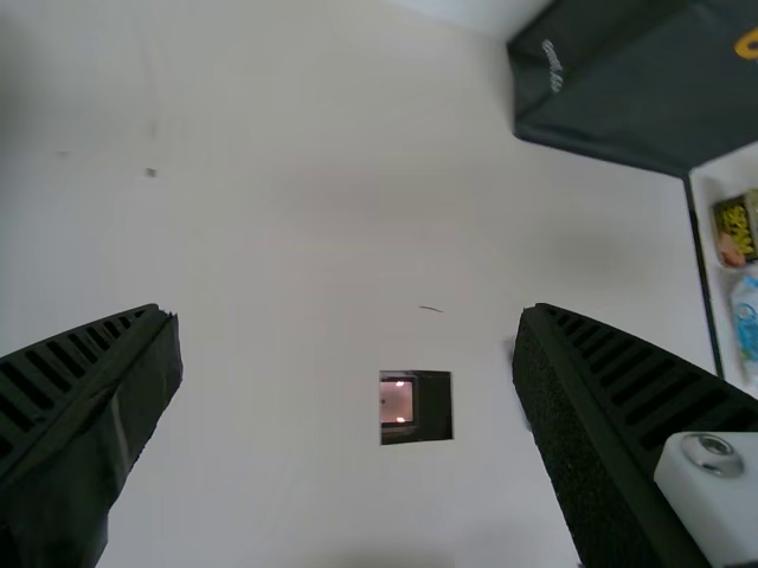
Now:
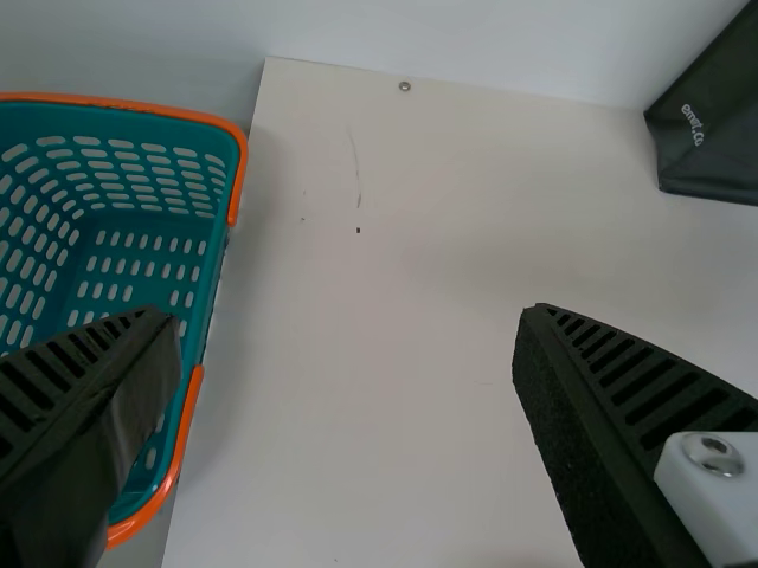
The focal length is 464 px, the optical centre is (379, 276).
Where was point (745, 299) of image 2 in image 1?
[579, 257]
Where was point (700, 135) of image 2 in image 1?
[559, 79]
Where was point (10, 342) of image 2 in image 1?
out of view
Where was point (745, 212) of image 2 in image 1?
[588, 165]
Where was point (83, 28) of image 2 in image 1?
out of view
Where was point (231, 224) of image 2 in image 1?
out of view
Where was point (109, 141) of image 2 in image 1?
out of view
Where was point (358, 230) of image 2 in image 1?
[148, 170]
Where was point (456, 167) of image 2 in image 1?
[288, 90]
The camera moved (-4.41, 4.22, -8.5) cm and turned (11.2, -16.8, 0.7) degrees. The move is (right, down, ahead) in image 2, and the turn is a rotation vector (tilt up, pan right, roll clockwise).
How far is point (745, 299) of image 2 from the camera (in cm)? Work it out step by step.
In image 1: (579, 257)
Lens distortion: small
With the camera's turn undone = (579, 257) rotated by (-11.2, 16.8, -0.7) degrees = (775, 350)
Parallax in y = 350 - 299 = 51 px
Pixels from centre = 350 - 276 = 74 px
Depth = (focal length * move down - pixels from centre * move ahead) / parallax = (464 * 4.22 - 74 * (-8.5)) / 51 = (1958.08 - (-629)) / 51 = 2587.08 / 51 = 50.7 cm
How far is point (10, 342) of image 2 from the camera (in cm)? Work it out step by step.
In image 1: out of view, so can't triangulate
Depth: about 47.1 cm
